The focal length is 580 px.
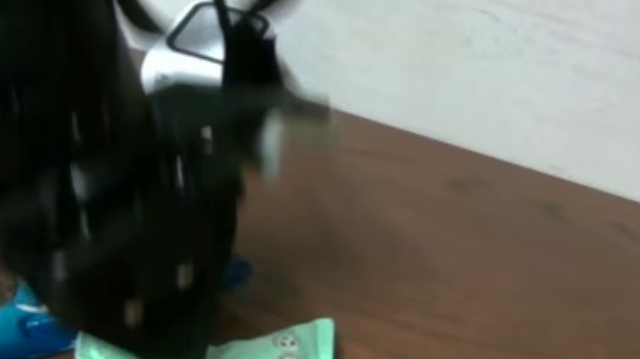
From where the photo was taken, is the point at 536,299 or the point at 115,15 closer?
the point at 115,15

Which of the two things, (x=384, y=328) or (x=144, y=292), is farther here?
(x=384, y=328)

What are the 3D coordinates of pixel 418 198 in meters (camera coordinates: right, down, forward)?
(0.087, 0.017, 0.496)

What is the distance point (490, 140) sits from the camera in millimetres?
594

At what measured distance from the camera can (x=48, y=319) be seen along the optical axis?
11.39 inches

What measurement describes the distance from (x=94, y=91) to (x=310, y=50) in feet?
1.504

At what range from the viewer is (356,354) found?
0.328 meters

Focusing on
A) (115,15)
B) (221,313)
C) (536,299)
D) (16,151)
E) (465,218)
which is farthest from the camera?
(465,218)

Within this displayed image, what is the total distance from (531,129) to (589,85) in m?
0.072

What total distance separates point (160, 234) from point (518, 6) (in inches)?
17.94

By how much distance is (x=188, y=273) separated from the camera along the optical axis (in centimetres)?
20.6

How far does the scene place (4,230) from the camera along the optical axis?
0.583 feet

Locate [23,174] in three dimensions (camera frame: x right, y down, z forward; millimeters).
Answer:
(-80, -1, 171)

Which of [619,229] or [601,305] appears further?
[619,229]

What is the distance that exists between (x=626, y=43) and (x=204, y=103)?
1.501 ft

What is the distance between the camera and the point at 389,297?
0.375 m

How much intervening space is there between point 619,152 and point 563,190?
0.233 feet

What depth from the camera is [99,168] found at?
0.177 metres

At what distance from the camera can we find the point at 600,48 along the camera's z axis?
1.709ft

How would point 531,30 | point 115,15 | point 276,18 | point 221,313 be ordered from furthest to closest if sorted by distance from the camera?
point 276,18, point 531,30, point 221,313, point 115,15

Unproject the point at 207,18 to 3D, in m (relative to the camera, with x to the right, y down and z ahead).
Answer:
(-0.099, -0.146, 0.546)

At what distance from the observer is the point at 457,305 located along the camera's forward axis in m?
0.380

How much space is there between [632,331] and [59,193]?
380mm
